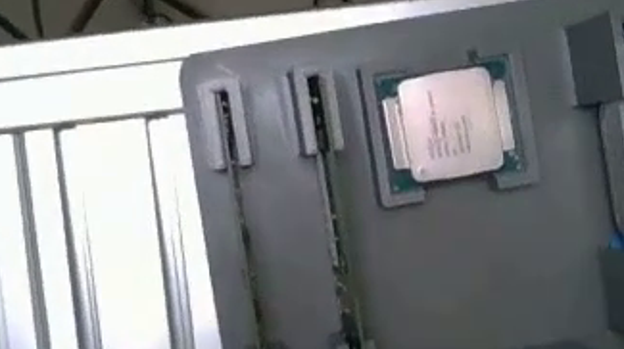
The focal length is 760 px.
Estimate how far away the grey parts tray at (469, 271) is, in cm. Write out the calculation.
Real span ~ 16.6 cm
Edges: (215, 299), (610, 237)
Span in pixels = sqrt((610 - 215)**2 + (299 - 237)**2) = 400 px
Distance = focal length * real span / span in pixels = 760 * 16.6 / 400 = 31.5 cm
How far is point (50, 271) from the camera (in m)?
0.321
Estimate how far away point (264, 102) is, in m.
0.312
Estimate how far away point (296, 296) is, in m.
0.314
